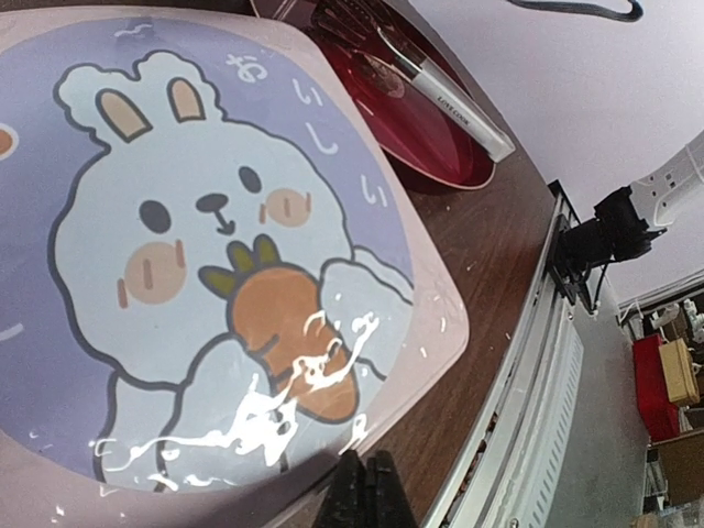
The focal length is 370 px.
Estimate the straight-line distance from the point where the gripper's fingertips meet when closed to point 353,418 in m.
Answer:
0.01

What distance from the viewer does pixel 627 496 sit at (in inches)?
15.05

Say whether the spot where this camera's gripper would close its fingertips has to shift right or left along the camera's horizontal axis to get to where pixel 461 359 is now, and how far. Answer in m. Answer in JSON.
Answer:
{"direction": "right", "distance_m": 0.067}

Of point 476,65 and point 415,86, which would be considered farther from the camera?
point 476,65

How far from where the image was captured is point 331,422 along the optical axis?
9.4 centimetres

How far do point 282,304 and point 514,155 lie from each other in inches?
20.91

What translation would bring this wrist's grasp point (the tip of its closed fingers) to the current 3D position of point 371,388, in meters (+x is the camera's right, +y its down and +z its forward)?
(0.002, -0.019, 0.013)

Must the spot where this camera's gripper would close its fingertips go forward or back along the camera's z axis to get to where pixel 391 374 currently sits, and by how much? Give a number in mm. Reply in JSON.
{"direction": "forward", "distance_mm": 20}

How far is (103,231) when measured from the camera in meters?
0.07

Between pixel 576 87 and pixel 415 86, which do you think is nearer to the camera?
pixel 415 86

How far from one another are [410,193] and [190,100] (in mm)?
202

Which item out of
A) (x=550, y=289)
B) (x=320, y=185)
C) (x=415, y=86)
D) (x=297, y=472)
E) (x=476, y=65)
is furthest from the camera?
(x=476, y=65)

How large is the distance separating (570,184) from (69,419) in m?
0.76

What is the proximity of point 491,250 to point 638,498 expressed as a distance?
0.53 m

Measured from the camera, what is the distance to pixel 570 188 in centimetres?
62.3

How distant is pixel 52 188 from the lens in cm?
6.5

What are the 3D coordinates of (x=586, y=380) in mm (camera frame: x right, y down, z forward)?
(274, 128, 381)

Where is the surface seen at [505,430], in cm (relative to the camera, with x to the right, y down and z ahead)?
(10.7, 11.6, 24.5)

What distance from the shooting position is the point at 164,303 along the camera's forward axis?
0.07 m

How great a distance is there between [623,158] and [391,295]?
66.3cm

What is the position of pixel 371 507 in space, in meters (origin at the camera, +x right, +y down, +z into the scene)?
(0.002, 0.052, 0.072)

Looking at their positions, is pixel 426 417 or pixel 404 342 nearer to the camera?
pixel 404 342

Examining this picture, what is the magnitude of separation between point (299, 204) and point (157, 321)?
56mm

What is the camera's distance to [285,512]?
0.08 metres

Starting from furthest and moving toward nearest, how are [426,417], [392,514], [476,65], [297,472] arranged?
[476,65]
[426,417]
[297,472]
[392,514]

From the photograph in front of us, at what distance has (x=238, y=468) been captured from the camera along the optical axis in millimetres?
74

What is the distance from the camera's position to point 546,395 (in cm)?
29.8
